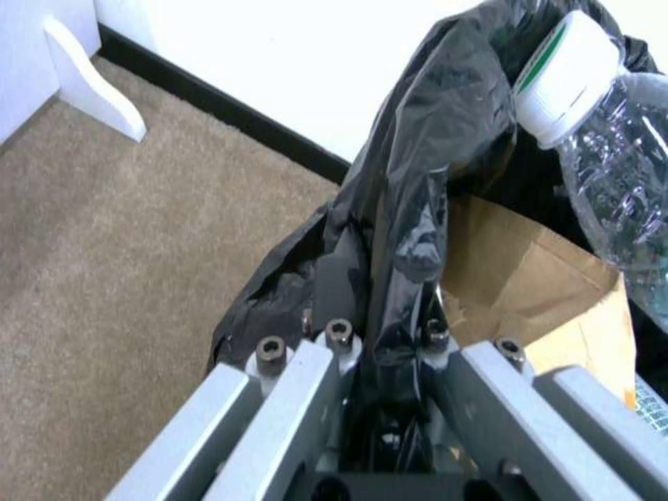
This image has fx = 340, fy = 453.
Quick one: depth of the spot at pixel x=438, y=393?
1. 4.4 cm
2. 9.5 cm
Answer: 2
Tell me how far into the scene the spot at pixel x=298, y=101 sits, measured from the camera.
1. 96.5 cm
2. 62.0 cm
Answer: 2
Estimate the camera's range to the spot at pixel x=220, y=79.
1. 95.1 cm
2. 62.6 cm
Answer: 2
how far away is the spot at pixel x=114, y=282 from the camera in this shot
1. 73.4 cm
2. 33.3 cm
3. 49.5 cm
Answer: 3
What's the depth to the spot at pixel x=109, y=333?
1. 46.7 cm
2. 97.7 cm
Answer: 1
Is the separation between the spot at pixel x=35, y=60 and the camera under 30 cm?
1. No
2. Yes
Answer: 1
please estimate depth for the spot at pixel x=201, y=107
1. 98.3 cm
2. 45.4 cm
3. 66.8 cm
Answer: 3
